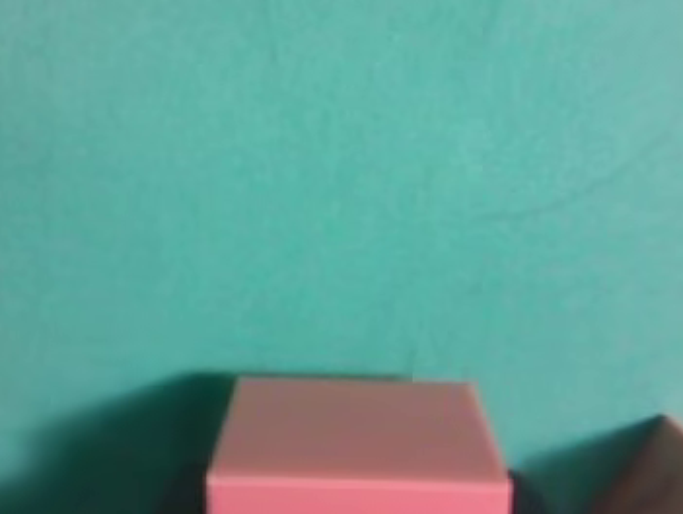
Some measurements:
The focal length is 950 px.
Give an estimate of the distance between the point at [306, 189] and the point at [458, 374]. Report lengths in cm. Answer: About 3.3 centimetres
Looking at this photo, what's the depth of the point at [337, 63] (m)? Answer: About 0.125 metres
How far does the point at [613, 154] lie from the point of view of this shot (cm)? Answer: About 12.6 centimetres
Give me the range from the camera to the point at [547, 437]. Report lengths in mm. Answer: About 132 millimetres
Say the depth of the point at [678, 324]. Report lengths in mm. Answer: About 130 millimetres
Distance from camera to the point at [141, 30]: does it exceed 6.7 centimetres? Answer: Yes
